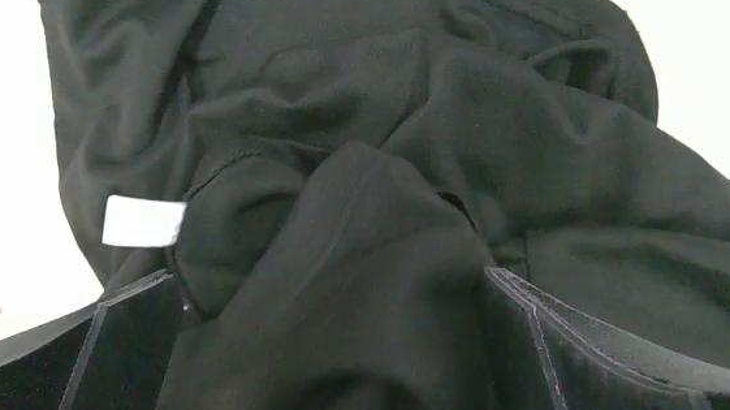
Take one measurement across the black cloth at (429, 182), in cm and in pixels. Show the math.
Physical size ≈ 24.2 cm
Opposite edges: (87, 254), (663, 133)
Size in the image = √((663 - 87)² + (254 - 133)²) = 589 px
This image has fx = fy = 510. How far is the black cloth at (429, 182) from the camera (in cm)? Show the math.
Depth = focal length · physical size / size in the image = 510 · 24.2 / 589 = 21.0 cm
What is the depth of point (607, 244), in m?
0.186
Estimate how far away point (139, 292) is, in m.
0.120
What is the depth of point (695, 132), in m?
0.214
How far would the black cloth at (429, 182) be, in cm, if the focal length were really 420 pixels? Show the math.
Depth = focal length · physical size / size in the image = 420 · 24.2 / 589 = 17.3 cm
